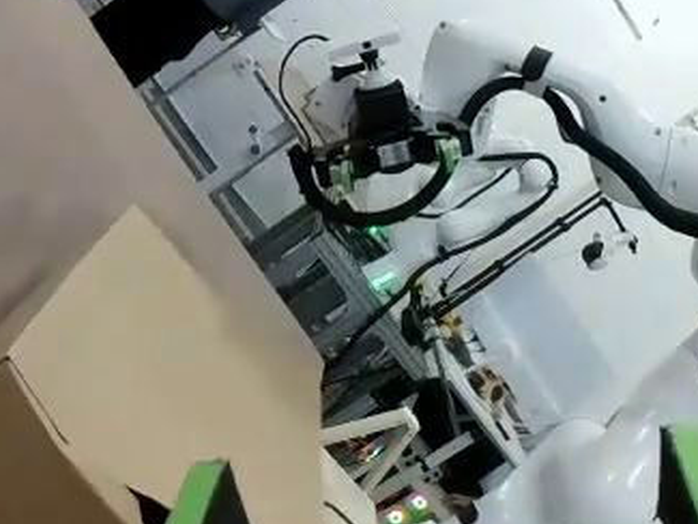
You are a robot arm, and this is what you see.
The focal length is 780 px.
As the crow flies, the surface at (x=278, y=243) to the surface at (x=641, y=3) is 2.41 metres.
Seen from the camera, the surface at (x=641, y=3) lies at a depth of 3.78 metres.
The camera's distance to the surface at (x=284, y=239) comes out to 2.90 metres.
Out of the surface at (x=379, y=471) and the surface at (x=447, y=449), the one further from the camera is the surface at (x=447, y=449).
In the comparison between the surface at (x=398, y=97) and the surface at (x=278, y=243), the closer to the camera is the surface at (x=398, y=97).
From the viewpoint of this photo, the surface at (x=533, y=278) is 2.67 metres away.
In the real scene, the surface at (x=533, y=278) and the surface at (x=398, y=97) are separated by 2.00 metres, point to point.
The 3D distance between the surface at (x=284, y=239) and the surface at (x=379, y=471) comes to 1.54 metres.
